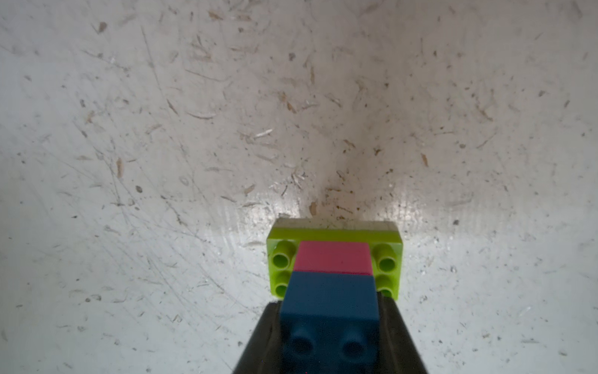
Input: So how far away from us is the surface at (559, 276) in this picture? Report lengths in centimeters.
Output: 12.0 cm
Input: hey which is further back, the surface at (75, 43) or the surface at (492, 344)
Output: the surface at (492, 344)
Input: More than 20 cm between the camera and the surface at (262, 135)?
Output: no
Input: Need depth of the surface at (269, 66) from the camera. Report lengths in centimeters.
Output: 10.6 cm
